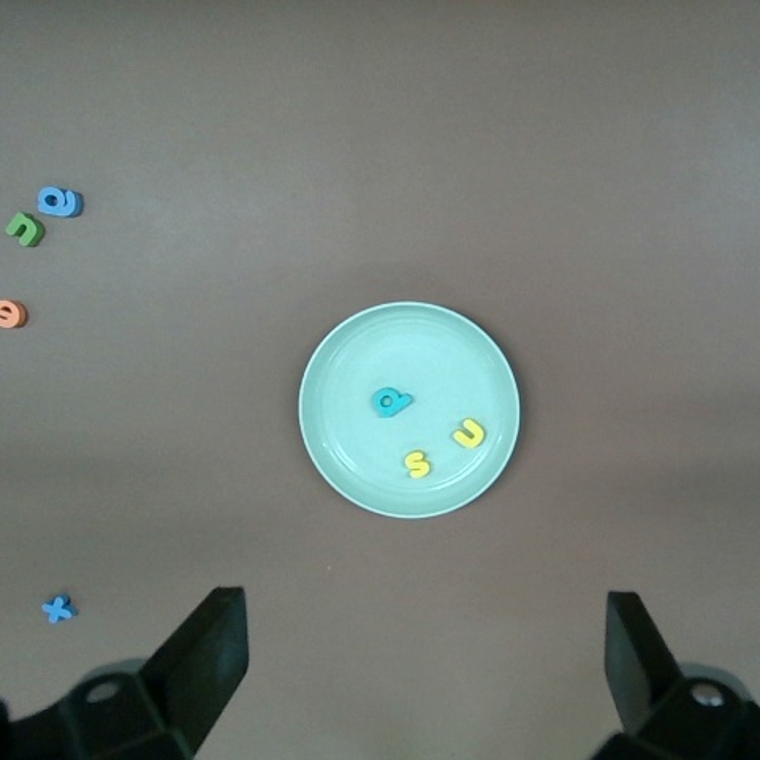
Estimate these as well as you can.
Would the blue plate go between two walls 300 millimetres apart?
A) Yes
B) No
A

Please tell me the depth of the blue plate as seen from the camera.
A) 193 millimetres
B) 570 millimetres
C) 113 millimetres
D) 332 millimetres
B

